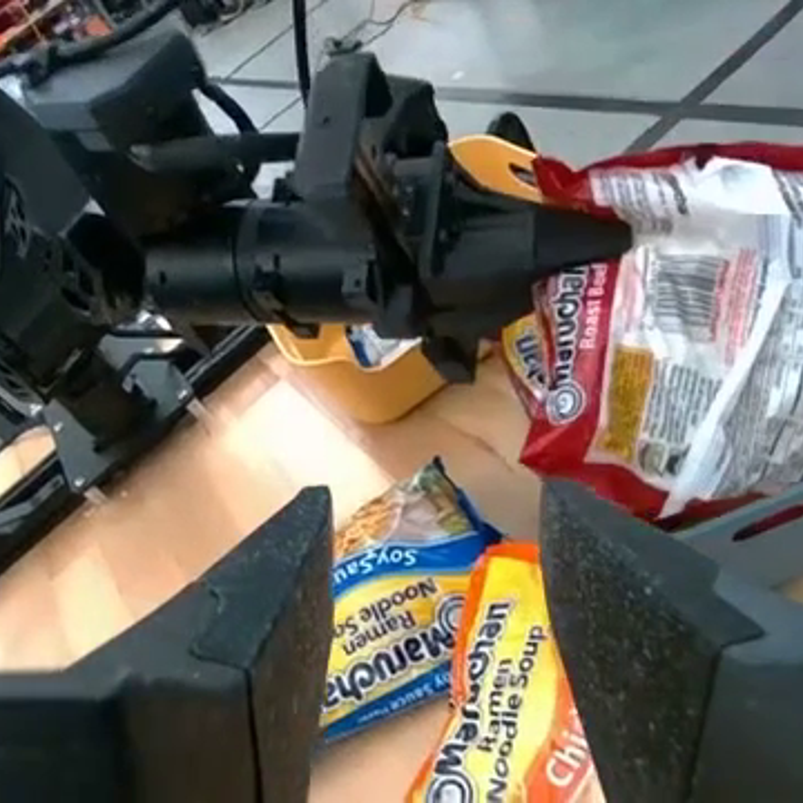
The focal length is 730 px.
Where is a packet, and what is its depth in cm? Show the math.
Position in the image: (411, 543)
Edges: (404, 707), (422, 469)
Span in the image = √((422 − 404)² + (707 − 469)²) = 239 px
True span ≈ 12.2 cm
Depth = focal length × true span / span in the image = 730 × 12.2 / 239 = 37.3 cm
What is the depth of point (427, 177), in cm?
26.1
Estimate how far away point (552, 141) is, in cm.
226.0
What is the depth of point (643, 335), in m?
0.252
